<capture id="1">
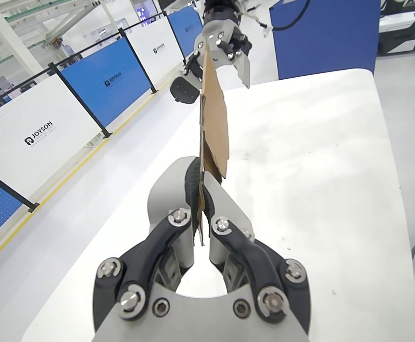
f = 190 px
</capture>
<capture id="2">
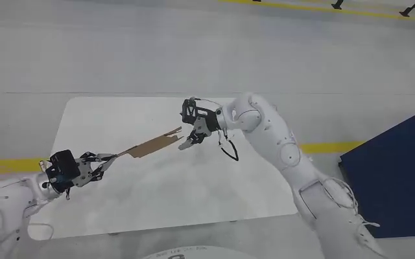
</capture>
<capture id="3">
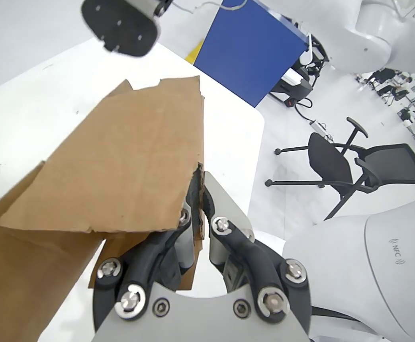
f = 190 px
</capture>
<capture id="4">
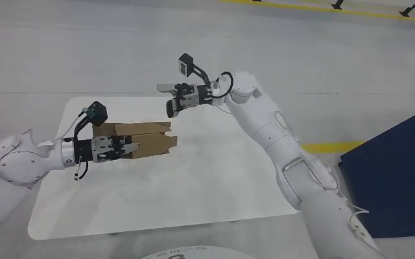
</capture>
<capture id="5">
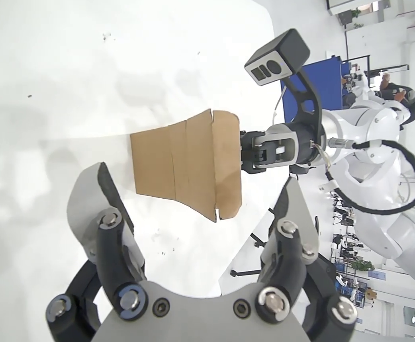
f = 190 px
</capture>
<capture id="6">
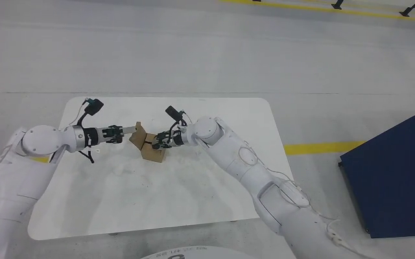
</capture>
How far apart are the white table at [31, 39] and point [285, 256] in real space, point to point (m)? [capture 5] Straight line: 0.27 m.
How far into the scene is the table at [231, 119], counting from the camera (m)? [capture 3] The table at [231, 119] sits about 0.63 m away.
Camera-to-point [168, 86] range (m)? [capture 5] About 0.29 m.
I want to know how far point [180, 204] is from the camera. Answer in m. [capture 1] That's 0.10 m.
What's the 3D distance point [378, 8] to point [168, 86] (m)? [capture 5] I get 7.97 m.
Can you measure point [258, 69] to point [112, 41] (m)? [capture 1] Best guess: 2.57 m.
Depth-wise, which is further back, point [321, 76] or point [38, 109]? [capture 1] It would be point [38, 109].
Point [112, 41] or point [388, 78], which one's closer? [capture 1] Point [388, 78] sits closer.
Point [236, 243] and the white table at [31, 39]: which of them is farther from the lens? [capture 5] Point [236, 243] sits farther back.
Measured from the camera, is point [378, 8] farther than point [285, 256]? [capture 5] yes
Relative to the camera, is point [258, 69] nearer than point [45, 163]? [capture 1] no
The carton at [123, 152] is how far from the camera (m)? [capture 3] 0.09 m, roughly.
